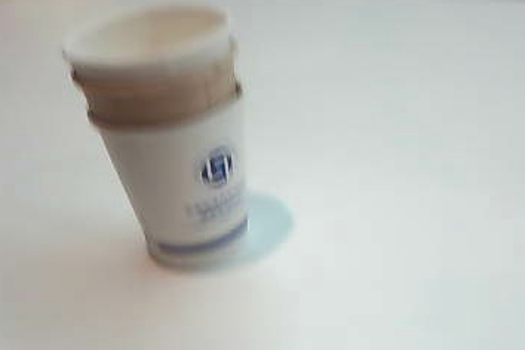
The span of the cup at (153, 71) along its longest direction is 12.5cm.
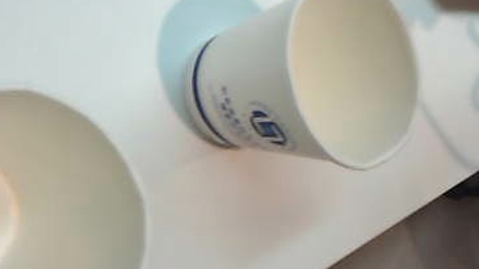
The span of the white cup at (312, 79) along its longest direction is 9.7cm.
